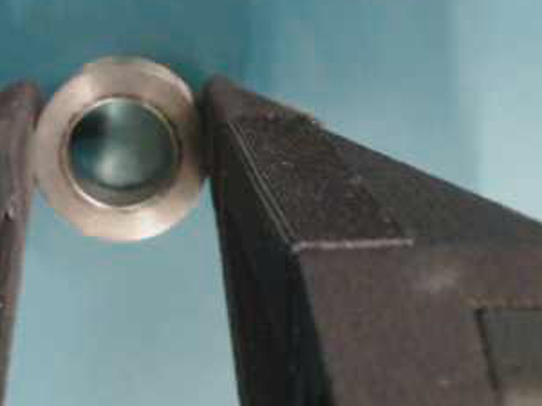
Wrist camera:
How wide do my fingers need to spread to hold the washer? Tell me briefly.
=> Around 2.2 centimetres, I'd say.
